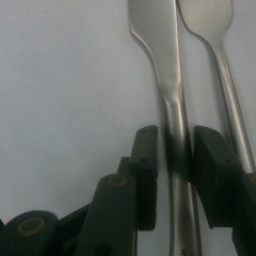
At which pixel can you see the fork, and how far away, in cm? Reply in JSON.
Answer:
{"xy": [220, 68], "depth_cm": 10.2}

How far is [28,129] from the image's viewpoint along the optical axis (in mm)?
119

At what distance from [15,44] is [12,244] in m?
0.10

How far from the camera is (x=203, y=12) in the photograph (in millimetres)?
102

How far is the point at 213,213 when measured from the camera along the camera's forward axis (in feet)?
0.23

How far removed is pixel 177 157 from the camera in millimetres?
88

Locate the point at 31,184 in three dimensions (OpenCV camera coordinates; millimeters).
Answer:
(-47, 28, 121)

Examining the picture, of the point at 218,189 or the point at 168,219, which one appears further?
the point at 168,219

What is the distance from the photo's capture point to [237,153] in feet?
0.33

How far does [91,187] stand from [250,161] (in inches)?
3.03

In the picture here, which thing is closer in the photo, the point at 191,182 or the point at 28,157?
the point at 191,182

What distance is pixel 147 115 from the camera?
0.11 meters

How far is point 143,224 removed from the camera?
0.244ft

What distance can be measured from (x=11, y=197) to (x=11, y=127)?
3.5 cm

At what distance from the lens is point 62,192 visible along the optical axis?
0.391 feet

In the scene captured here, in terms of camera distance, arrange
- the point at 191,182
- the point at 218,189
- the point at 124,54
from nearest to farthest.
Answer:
1. the point at 218,189
2. the point at 191,182
3. the point at 124,54

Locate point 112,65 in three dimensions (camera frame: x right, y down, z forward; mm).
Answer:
(-7, -29, 110)

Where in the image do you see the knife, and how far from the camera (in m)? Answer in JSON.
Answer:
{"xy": [172, 96], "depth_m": 0.095}

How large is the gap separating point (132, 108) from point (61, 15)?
0.178 ft
